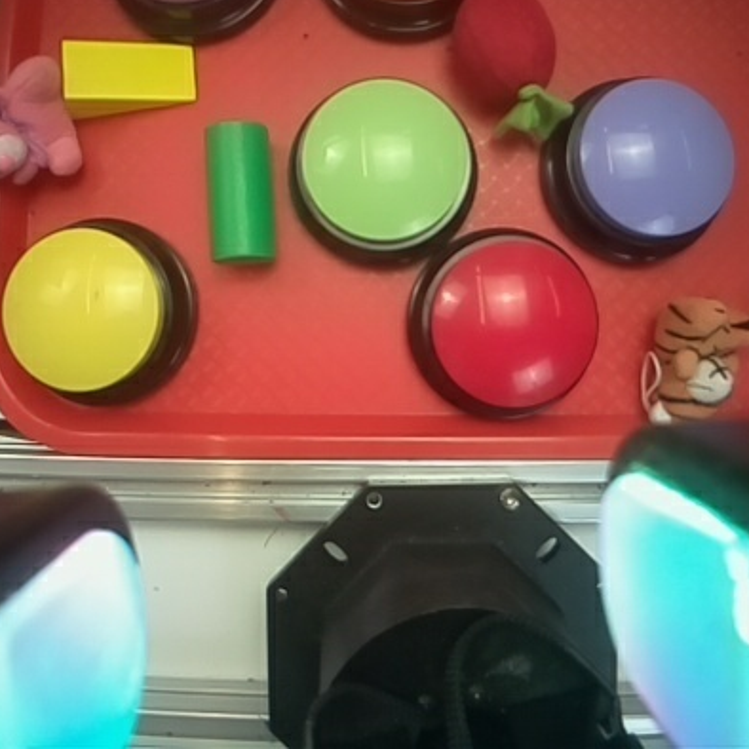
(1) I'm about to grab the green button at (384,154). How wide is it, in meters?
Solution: The green button at (384,154): about 0.077 meters.
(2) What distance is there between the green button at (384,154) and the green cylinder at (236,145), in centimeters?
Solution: ~6.8 centimeters
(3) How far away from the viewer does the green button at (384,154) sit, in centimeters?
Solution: Roughly 27.5 centimeters.
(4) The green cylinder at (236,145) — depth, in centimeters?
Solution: About 28.3 centimeters from the camera.
